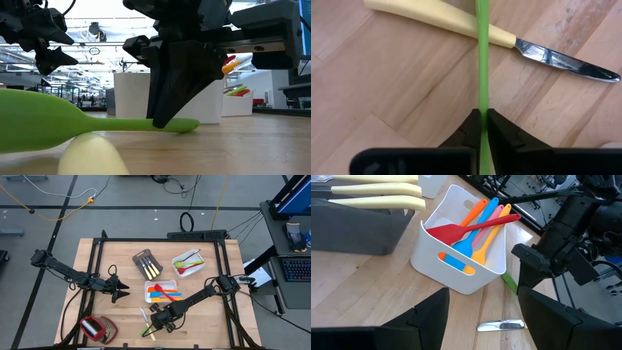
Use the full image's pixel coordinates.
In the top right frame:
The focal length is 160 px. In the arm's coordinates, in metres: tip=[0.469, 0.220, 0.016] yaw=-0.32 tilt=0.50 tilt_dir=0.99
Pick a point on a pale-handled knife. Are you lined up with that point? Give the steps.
Pale-handled knife: at (432, 17)
Where the gripper would land: (482, 114)
Error right in the picture ~ -0.035 m
Error up in the picture ~ 0.058 m
Picture right, in the arm's axes = (cos(yaw), sin(yaw)) = (cos(-0.32), sin(-0.32)) = (0.949, -0.315)
Picture up, in the arm's axes = (-sin(yaw), cos(yaw)) = (0.315, 0.949)
Move = error right * picture right + error up * picture up = -0.035 * (0.949, -0.315) + 0.058 * (0.315, 0.949) = (-0.015, 0.066) m
Target = tip + move = (0.469, 0.220) + (-0.015, 0.066) = (0.454, 0.286) m
Length of the move = sqrt((-0.015)**2 + 0.066**2) = 0.068 m
Lined up (within 0.02 m)? 0.068 >= 0.02, so no
